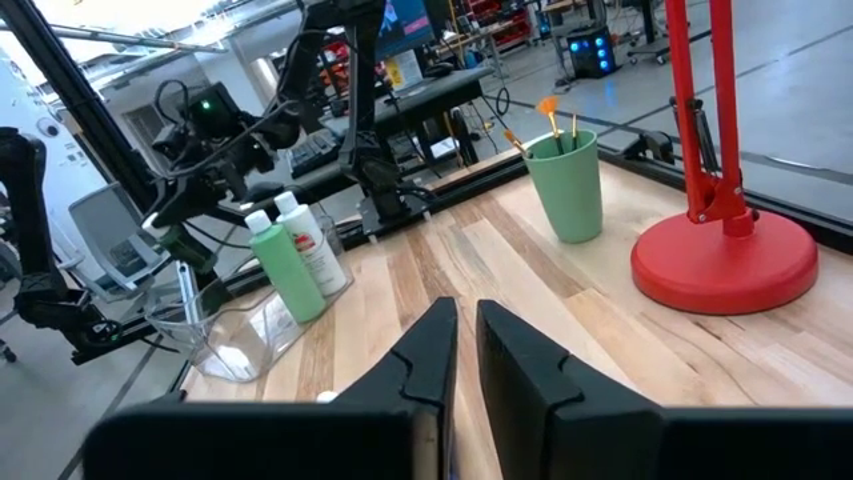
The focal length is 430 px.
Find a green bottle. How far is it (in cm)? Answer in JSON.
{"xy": [287, 278], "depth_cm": 58.8}
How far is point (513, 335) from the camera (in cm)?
8.2
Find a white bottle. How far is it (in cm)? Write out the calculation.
Location: (309, 254)
Edge pixels: (282, 195), (339, 289)
Apparent size = √((339 - 282)² + (289 - 195)²) = 110 px
Real size ≈ 16.4 cm
Depth = focal length × real size / apparent size = 430 × 16.4 / 110 = 64.1 cm
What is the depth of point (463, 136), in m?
3.098
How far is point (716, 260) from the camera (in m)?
0.388
